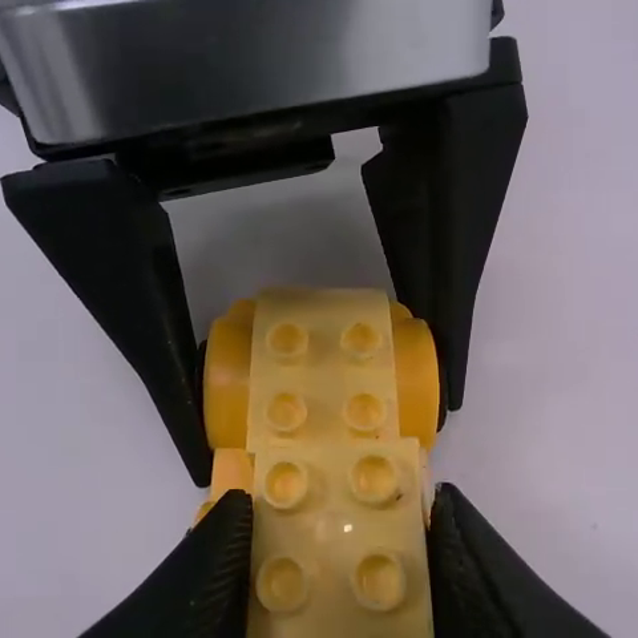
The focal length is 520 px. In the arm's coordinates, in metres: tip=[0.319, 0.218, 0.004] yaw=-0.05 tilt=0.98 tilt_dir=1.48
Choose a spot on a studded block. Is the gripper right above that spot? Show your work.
Studded block: at (344, 533)
Going straight down, the gripper lands at: (340, 516)
Error right in the picture ≈ 0.000 m
Error up in the picture ≈ -0.004 m
Picture right, in the arm's axes = (cos(yaw), sin(yaw)) = (cos(-0.05), sin(-0.05)) = (0.999, -0.050)
Picture up, in the arm's axes = (-sin(yaw), cos(yaw)) = (0.050, 0.999)
Move = error right × picture right + error up × picture up = 0.000 × (0.999, -0.050) + (-0.004) × (0.050, 0.999) = (0.000, -0.004) m
Target = tip + move = (0.319, 0.218) + (0.000, -0.004) = (0.319, 0.214) m
Distance to move = √(0.000² + (-0.004)²) = 0.004 m
Lined up (within 0.02 m)? 0.004 < 0.02, so yes
